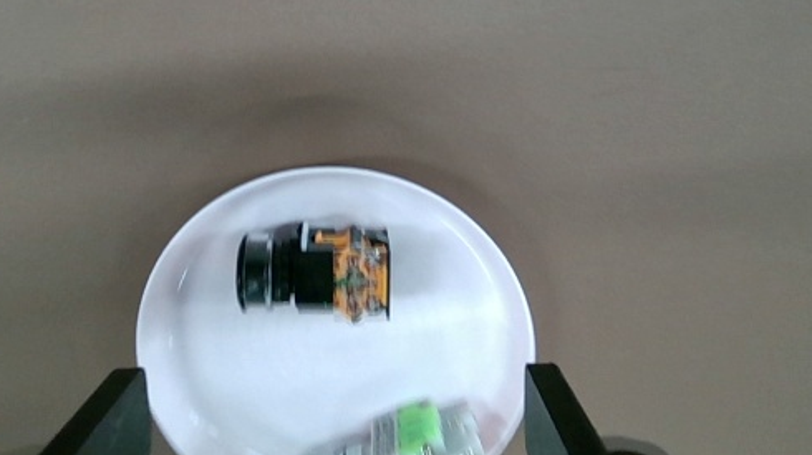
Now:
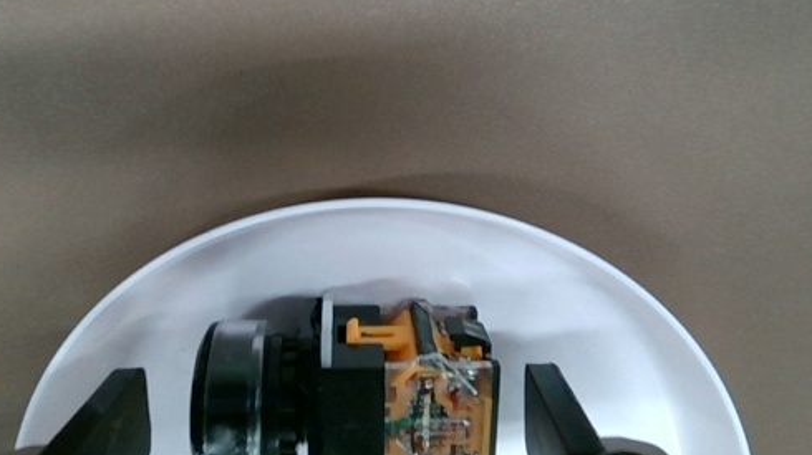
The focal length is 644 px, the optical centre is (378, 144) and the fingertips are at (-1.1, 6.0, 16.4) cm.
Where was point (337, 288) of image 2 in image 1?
[312, 218]
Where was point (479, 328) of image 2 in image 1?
[385, 237]
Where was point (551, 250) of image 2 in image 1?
[427, 199]
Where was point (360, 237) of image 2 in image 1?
[324, 189]
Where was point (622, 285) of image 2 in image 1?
[464, 220]
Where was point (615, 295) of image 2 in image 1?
[458, 222]
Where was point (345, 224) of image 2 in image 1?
[317, 181]
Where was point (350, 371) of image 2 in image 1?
[315, 253]
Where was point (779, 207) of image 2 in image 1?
[552, 177]
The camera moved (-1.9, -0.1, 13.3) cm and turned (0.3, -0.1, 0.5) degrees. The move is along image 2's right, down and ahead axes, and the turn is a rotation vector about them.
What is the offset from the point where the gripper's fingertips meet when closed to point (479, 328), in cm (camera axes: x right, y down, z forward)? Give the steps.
Same point in image 1: (385, 237)
Lens distortion: small
Corrected for the turn = (385, 237) rotated by (-0.3, 0.1, -0.5) degrees = (387, 240)
Disparity in x = 387 - 479 = -92 px
Pixels from centre = 387 - 378 = 9 px
Depth = (focal length · move right - pixels from centre · move ahead) / disparity = (644 · (-1.9) - 9 · 13.3) / (-92) = (-1223.6 - 119.7) / (-92) = -1343.3 / (-92) = 14.6 cm
Right of the camera = (x - centre x) · depth / focal length = (479 - 378) · 14.6 / 644 = 2.3 cm
Down from the camera = (y - centre y) · depth / focal length = (328 - 144) · 14.6 / 644 = 4.2 cm
Offset = (right, down, depth) - fingertips = (2.3, 4.2, 14.6) - (-1.1, 6.0, 16.4) = (3.4, -1.8, -1.8) cm
Would the fingertips close on that exact spot? no
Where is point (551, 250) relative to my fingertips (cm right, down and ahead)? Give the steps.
Same point in image 1: (427, 199)
Lens distortion: small
Corrected for the turn = (427, 199) rotated by (-0.3, 0.1, -0.5) degrees = (429, 202)
Disparity in x = 429 - 551 = -122 px
Pixels from centre = 429 - 378 = 51 px
Depth = (focal length · move right - pixels from centre · move ahead) / disparity = (644 · (-1.9) - 51 · 13.3) / (-122) = (-1223.6 - 678.3) / (-122) = -1901.9 / (-122) = 15.6 cm
Right of the camera = (x - centre x) · depth / focal length = (551 - 378) · 15.6 / 644 = 4.2 cm
Down from the camera = (y - centre y) · depth / focal length = (250 - 144) · 15.6 / 644 = 2.6 cm
Offset = (right, down, depth) - fingertips = (4.2, 2.6, 15.6) - (-1.1, 6.0, 16.4) = (5.3, -3.4, -0.8) cm
Would the fingertips close on that exact spot? no
